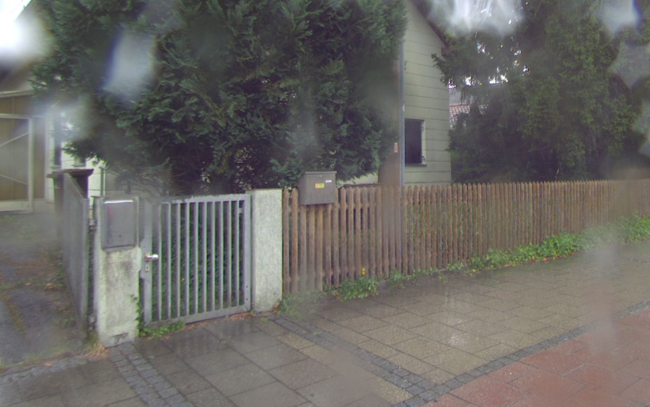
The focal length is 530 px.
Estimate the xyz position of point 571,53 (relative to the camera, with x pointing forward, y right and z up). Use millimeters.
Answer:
(9150, 4528, 2637)

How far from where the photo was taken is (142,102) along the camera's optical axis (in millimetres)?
4642

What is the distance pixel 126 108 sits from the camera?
16.3 feet

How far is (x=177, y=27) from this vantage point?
14.9 feet

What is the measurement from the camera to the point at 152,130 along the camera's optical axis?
16.9 ft

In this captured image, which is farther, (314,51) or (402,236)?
(402,236)

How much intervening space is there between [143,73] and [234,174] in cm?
187

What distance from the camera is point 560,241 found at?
772cm

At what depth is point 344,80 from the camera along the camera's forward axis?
17.4 ft

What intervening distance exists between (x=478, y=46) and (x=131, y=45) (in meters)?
7.05

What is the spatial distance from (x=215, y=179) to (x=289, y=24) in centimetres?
185

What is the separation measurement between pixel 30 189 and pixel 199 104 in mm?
8830

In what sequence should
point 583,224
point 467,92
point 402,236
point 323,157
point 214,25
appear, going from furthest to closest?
1. point 467,92
2. point 583,224
3. point 402,236
4. point 323,157
5. point 214,25

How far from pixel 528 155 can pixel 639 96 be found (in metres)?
4.51

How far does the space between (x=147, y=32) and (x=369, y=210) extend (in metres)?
2.75

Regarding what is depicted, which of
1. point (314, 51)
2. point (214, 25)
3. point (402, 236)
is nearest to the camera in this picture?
point (214, 25)

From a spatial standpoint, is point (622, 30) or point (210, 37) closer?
point (210, 37)

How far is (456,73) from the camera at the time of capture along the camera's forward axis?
10.8 m

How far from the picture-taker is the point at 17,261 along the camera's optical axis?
6.68 metres

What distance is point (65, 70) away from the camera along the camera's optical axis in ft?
18.1

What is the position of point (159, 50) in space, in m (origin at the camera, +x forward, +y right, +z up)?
(4.63, -1.41, 1.27)

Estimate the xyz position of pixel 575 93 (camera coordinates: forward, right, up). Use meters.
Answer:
(8.86, 4.44, 1.86)

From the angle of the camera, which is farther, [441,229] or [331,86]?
[441,229]
